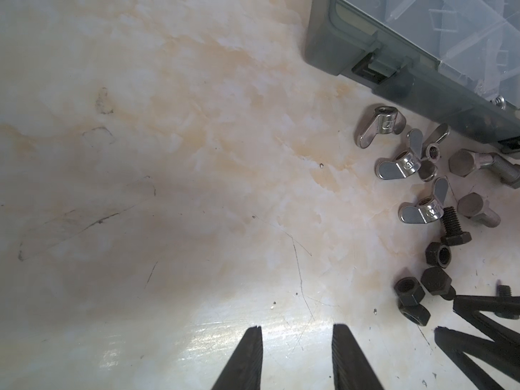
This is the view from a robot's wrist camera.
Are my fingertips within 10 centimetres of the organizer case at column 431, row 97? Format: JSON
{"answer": false}

